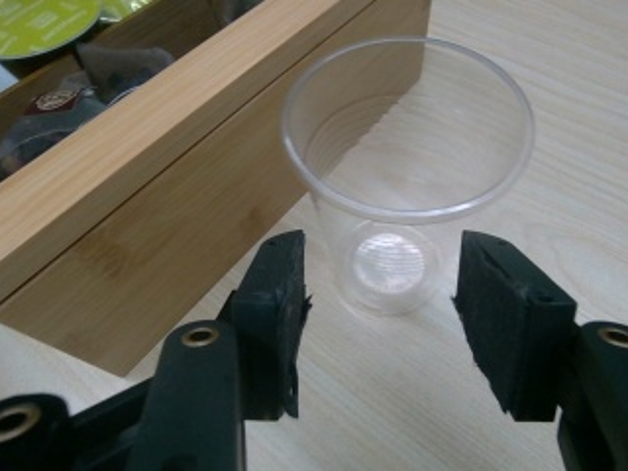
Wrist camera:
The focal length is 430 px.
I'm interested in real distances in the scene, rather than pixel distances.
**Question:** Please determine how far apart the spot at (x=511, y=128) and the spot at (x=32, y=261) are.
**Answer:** 14.1 centimeters.

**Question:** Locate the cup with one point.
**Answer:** (x=405, y=187)

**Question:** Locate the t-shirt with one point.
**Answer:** No t-shirt in view, so I can't say.

